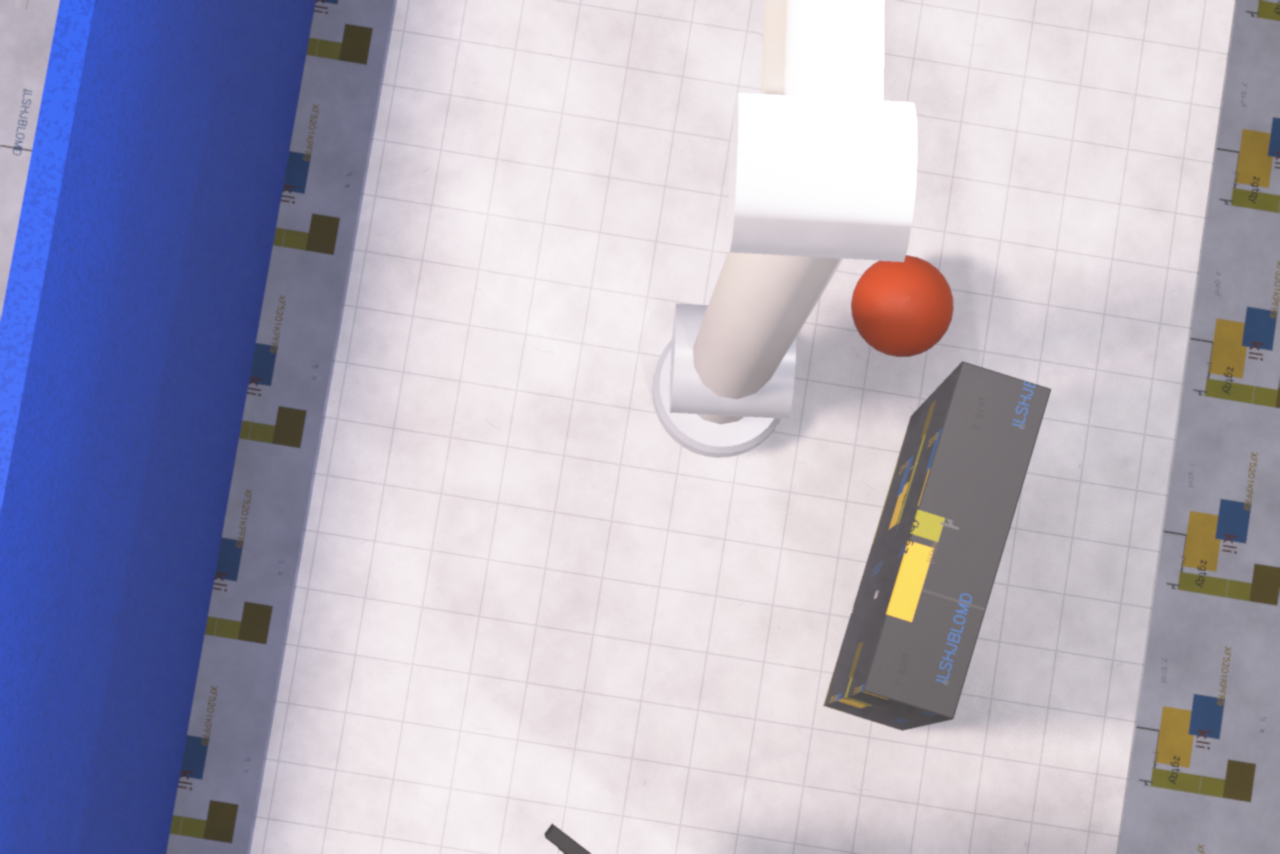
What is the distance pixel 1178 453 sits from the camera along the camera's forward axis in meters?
2.996

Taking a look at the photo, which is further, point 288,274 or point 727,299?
point 288,274

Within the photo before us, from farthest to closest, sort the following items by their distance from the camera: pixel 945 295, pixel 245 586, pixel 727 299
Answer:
pixel 245 586, pixel 945 295, pixel 727 299

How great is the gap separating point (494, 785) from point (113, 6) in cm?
55.6

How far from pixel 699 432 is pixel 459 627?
0.202 meters

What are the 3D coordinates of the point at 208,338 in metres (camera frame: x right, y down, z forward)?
(-0.353, -0.072, 2.629)

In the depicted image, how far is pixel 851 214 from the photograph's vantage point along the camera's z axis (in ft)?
4.333

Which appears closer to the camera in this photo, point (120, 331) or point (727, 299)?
point (727, 299)

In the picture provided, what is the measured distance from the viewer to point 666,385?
2.084 metres

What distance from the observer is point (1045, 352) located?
213.0cm

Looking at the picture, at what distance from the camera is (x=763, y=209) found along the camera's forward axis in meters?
1.320

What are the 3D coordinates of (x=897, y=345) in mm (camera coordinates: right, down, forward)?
(166, -53, 2077)

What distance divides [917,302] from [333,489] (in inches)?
15.74

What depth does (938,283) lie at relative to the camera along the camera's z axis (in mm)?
2075

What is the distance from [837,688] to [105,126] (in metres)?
0.573

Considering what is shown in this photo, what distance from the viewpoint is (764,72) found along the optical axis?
1.373 metres

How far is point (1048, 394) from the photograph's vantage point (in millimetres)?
1861
